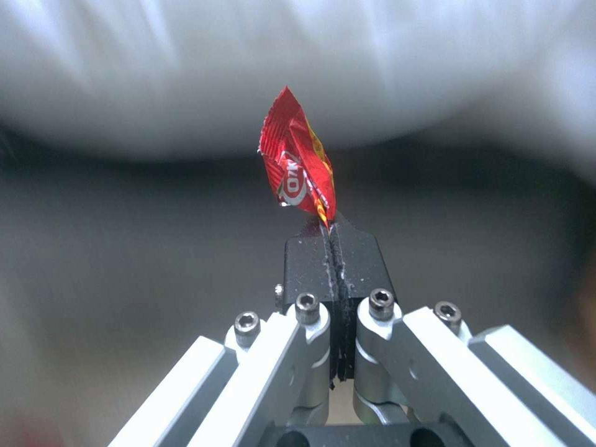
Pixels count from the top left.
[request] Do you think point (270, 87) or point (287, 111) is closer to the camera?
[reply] Point (287, 111).
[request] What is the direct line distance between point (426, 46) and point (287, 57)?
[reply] Approximately 0.134 metres.
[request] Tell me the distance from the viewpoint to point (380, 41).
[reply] Approximately 0.288 metres.
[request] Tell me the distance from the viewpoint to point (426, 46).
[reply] Approximately 0.277 metres.
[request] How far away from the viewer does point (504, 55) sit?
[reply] Approximately 0.268 metres.
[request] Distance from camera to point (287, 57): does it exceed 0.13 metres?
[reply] Yes.
